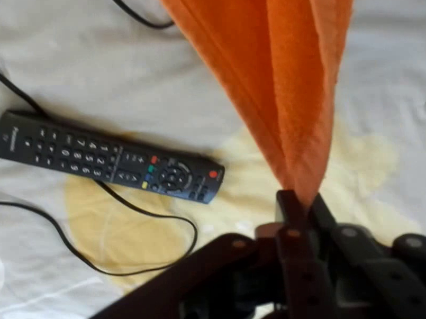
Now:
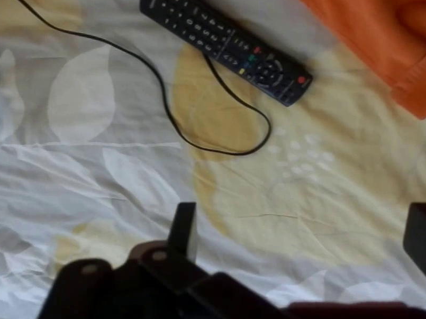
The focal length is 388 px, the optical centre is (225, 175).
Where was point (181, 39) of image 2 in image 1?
[62, 173]
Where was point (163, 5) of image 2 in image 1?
[26, 143]
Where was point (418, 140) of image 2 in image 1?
[348, 193]
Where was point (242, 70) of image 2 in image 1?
[145, 183]
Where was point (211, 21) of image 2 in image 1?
[92, 145]
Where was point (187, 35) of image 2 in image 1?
[68, 167]
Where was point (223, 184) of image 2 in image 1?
hidden
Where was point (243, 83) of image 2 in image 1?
[150, 195]
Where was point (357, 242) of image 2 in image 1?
hidden
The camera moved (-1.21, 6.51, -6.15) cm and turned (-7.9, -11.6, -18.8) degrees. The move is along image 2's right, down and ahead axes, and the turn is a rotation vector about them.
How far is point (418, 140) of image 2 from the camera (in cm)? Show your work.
In image 1: (348, 193)
Lens distortion: small
With the camera's turn undone = (348, 193) rotated by (7.9, 11.6, 18.8) degrees = (435, 195)
Disparity in y = 195 - 140 = 55 px
Pixels from centre = 195 - 175 = 20 px
Depth = (focal length * move down - pixels from centre * move ahead) / disparity = (388 * 6.51 - 20 * (-6.15)) / 55 = (2525.88 - (-123)) / 55 = 2648.88 / 55 = 48.2 cm
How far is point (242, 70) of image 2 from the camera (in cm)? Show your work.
In image 1: (145, 183)
Lens distortion: small
With the camera's turn undone = (145, 183) rotated by (7.9, 11.6, 18.8) degrees = (233, 117)
Disparity in y = 117 - 70 = 47 px
Pixels from centre = 117 - 175 = -58 px
Depth = (focal length * move down - pixels from centre * move ahead) / disparity = (388 * 6.51 - (-58) * (-6.15)) / 47 = (2525.88 - 356.7) / 47 = 2169.18 / 47 = 46.2 cm
